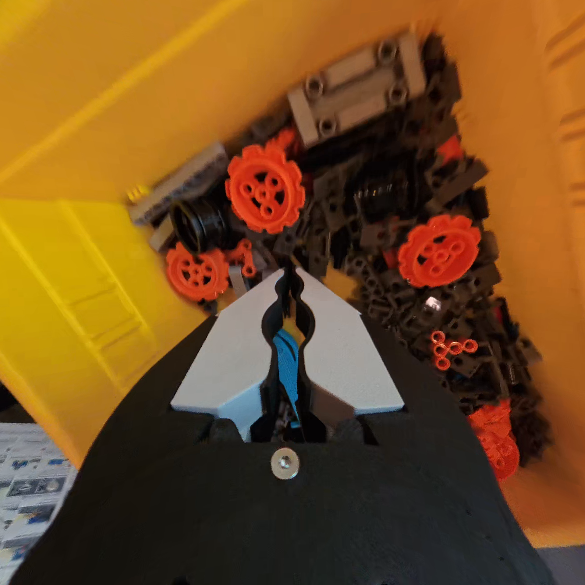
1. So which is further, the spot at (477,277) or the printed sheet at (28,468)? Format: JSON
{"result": "printed sheet at (28,468)"}
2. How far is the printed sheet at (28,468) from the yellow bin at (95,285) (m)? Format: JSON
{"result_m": 1.156}
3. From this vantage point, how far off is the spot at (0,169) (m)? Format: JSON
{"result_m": 0.083}
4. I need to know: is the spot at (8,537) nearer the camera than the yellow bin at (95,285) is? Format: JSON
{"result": false}
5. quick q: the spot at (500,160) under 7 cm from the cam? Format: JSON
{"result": false}
